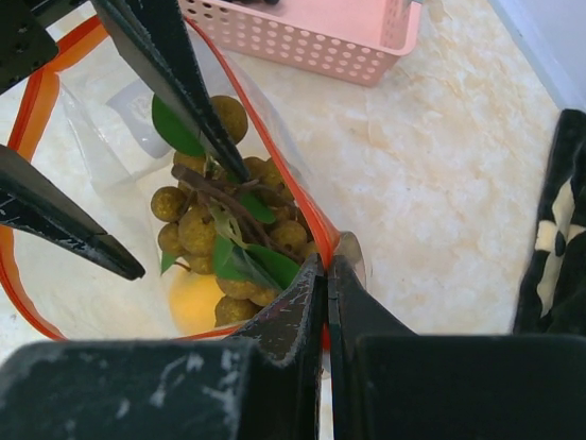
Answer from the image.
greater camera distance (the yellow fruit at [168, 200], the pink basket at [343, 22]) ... pink basket
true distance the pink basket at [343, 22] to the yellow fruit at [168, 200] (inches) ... 13.1
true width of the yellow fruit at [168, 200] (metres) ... 0.019
